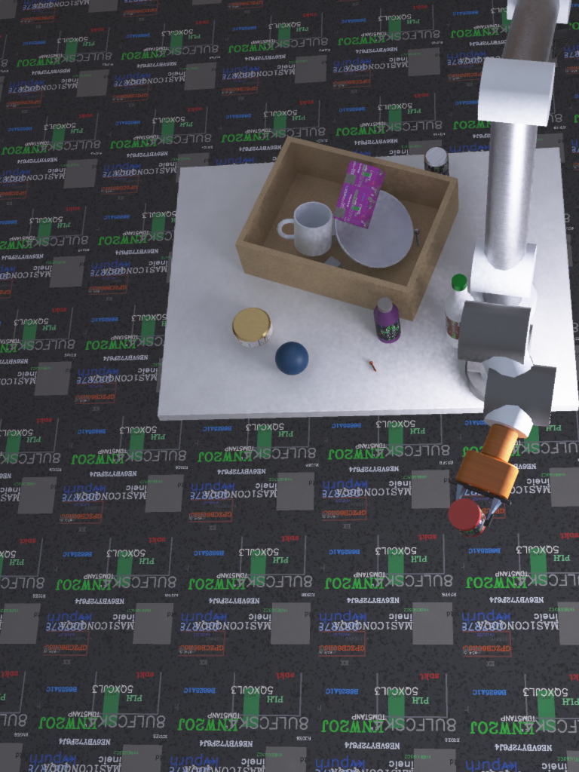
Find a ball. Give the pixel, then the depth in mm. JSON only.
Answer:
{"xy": [292, 358], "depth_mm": 2540}

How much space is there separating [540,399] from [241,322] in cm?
77.0

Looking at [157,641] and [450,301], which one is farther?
[157,641]

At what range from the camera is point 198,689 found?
3.225m

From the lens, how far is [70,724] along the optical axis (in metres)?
3.231

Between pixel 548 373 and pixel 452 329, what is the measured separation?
0.414 m

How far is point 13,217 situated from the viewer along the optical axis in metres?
3.994

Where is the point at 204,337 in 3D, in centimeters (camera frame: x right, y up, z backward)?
(-18.6, 10.7, -266.9)

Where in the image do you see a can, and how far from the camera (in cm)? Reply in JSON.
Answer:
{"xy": [252, 327], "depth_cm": 262.3}

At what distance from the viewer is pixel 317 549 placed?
3351 millimetres

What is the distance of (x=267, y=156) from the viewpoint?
3961 millimetres

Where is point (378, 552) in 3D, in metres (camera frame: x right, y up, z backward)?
(0.244, -0.456, -3.322)

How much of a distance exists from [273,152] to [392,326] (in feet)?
5.197

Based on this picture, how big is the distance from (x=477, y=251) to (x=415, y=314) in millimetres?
239

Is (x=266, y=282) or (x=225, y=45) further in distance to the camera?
(x=225, y=45)

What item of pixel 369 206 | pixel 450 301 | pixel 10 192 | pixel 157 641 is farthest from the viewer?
pixel 10 192

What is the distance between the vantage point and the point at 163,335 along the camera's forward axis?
12.201ft

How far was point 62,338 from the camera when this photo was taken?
3.762 metres

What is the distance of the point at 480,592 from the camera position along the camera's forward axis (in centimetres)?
323.6
